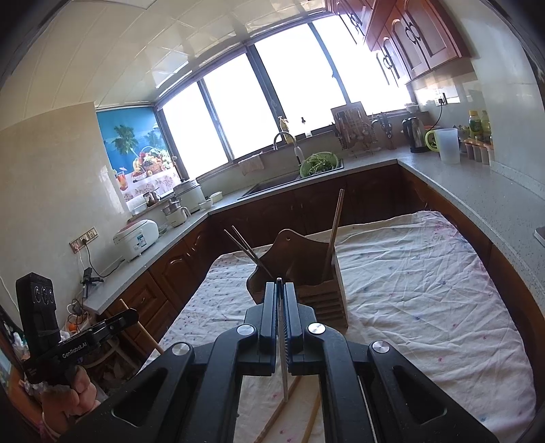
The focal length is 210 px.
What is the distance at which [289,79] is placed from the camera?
1.617 m

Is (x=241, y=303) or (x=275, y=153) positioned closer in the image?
(x=241, y=303)

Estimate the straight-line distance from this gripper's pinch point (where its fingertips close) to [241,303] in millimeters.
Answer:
422

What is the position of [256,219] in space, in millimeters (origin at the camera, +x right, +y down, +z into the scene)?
(-152, -105, 1544)

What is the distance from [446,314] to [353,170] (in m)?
1.089

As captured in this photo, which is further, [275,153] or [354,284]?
[275,153]

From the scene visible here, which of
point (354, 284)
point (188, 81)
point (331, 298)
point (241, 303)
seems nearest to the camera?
point (331, 298)

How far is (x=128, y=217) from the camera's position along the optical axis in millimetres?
1468

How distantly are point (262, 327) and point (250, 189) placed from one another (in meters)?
1.767

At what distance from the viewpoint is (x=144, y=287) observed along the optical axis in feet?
3.253

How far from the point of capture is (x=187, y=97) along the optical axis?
1.904 meters

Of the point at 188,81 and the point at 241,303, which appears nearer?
the point at 241,303

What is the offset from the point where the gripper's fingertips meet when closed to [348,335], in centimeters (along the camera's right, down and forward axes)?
(12.4, 14.1, 19.4)

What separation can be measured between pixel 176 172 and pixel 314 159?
1.693 m

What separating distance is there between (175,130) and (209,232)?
1.537m

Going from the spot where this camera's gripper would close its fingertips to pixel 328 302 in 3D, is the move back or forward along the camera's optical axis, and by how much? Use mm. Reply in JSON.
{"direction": "forward", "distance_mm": 190}

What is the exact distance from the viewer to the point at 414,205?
95.9 cm

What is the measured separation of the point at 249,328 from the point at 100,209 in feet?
5.939

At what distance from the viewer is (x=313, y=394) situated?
244 millimetres

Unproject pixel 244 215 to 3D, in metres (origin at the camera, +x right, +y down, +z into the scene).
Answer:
(-0.245, -0.139, 1.549)

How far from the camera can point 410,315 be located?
0.295m

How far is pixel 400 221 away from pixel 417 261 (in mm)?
177

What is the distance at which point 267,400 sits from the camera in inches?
10.08

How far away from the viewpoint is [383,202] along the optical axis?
122.2cm

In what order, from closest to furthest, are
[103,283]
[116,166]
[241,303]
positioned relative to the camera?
[241,303] < [103,283] < [116,166]

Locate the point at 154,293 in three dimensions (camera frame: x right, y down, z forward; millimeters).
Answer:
(-720, 353, 1047)

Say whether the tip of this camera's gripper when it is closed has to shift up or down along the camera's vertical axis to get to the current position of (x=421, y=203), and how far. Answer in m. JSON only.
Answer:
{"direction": "up", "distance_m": 0.181}
